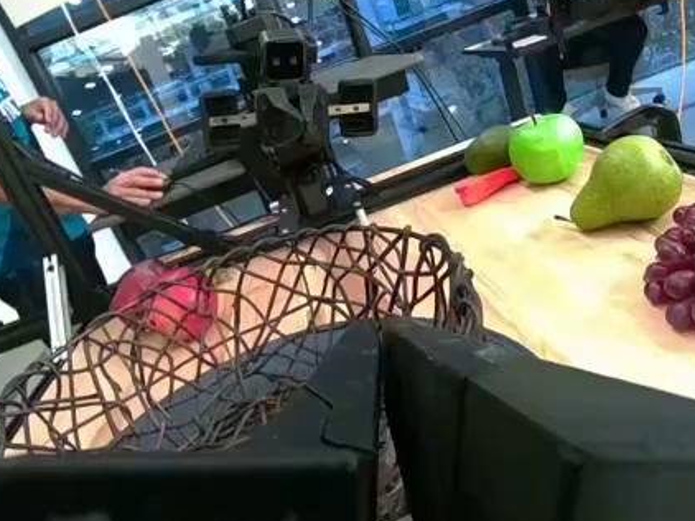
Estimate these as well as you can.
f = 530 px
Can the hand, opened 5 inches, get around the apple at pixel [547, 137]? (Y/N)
Y
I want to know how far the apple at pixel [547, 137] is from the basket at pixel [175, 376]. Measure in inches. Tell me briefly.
Straight line: 18.5 inches.
